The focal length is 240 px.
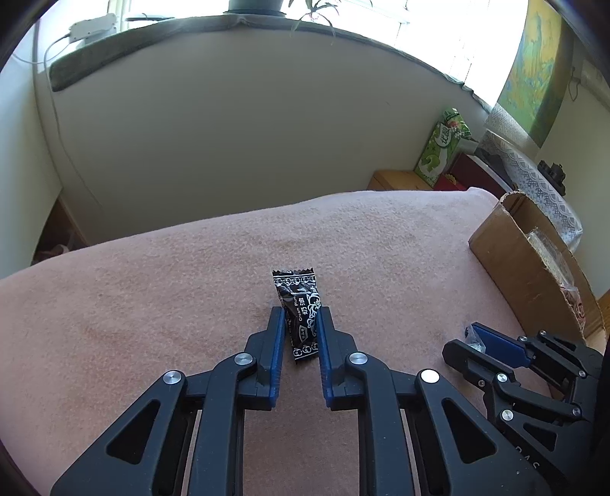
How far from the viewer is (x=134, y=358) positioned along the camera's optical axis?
0.10 metres

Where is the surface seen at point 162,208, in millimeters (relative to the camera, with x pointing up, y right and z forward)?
(118, -355, 522)

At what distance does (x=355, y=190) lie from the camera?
0.80 metres

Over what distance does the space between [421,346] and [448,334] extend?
2.7 cm

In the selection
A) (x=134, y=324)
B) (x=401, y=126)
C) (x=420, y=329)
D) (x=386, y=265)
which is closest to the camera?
(x=134, y=324)

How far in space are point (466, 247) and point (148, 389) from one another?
265 mm

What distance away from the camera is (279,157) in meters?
0.57

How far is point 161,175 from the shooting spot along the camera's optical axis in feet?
1.49

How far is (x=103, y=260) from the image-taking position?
12.5 cm

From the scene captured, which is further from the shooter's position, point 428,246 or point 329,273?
point 428,246

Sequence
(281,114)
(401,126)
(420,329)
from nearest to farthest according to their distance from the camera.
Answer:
(420,329) < (281,114) < (401,126)

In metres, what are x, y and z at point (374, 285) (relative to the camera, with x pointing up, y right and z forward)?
(-0.021, 0.050, 0.152)

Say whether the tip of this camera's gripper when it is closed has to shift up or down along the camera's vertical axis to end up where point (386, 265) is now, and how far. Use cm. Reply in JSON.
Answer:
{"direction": "up", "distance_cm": 2.6}

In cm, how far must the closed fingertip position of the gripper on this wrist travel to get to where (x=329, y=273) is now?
3.7

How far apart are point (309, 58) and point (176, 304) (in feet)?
1.76

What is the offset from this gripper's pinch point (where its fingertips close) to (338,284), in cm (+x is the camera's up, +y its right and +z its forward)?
(1.5, 2.4, 1.8)

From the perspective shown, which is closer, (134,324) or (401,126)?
(134,324)

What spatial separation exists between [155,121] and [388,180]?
2.323 ft

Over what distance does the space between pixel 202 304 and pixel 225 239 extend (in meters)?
0.05

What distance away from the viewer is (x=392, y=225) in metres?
0.19

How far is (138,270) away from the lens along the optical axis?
128 mm

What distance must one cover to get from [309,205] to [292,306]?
103mm

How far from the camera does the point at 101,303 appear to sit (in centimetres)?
10.7

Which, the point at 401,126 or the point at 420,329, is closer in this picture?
the point at 420,329

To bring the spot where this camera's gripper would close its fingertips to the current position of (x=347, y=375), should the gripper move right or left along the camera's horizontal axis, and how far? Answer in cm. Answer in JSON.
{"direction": "right", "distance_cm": 1.7}

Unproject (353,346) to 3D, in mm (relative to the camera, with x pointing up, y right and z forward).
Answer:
(-38, 22, 90)

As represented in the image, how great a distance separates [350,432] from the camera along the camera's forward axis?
0.307 ft
